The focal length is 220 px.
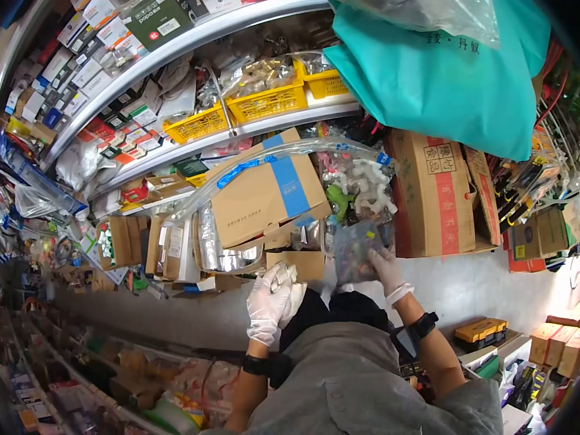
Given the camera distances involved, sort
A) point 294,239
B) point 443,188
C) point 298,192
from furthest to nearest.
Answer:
point 294,239, point 298,192, point 443,188

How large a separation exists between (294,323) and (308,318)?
0.277 ft

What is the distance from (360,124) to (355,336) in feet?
2.029

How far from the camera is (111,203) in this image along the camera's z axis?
0.998 m

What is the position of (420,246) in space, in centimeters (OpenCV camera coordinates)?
(28.0, 5.8, 41.6)

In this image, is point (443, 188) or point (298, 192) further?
point (298, 192)

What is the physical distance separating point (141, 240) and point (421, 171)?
1450 mm

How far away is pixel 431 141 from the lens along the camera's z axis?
409 millimetres

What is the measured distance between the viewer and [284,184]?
631 mm

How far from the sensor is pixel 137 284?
1511 millimetres

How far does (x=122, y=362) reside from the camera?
0.898 metres

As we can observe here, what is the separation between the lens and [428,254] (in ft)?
1.255

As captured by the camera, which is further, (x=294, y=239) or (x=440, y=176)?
(x=294, y=239)

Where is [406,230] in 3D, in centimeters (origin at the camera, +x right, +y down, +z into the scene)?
(30.6, 3.1, 52.9)

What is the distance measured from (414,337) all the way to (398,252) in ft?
1.012

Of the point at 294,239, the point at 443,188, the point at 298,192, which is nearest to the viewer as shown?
the point at 443,188

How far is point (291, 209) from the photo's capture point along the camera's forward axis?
1.991 ft

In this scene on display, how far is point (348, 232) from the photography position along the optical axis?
19.96 inches

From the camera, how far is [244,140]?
75.8 centimetres

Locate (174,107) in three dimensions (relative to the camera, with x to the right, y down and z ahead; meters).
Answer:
(-0.324, -0.320, 0.518)

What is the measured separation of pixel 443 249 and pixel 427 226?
0.060 metres

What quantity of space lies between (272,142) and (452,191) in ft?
1.720
